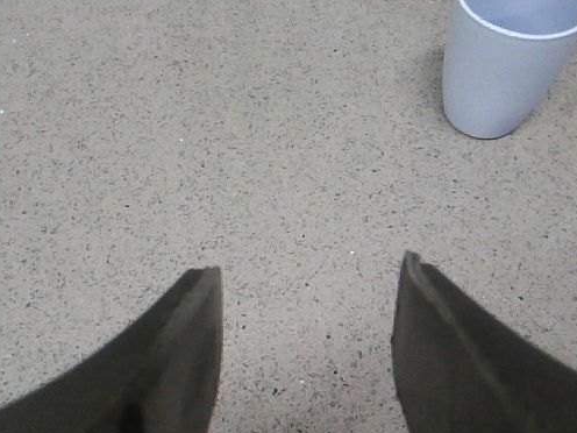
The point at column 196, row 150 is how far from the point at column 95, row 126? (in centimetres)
7.7 centimeters

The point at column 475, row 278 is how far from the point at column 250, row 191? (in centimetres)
15.1 centimeters

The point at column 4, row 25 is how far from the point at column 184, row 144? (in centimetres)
20.5 centimeters

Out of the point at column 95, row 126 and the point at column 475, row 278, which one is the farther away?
the point at column 95, row 126

